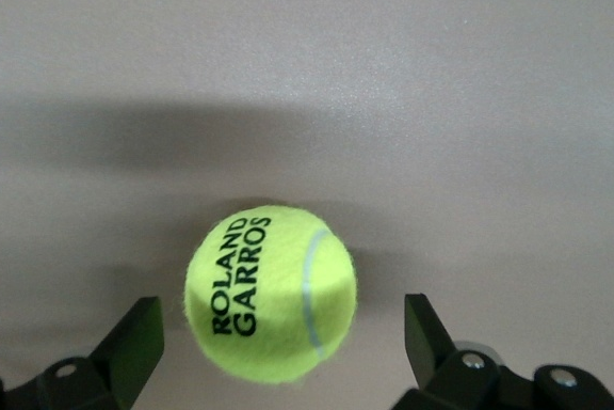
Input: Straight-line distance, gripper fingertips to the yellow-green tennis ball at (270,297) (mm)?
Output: 30 mm
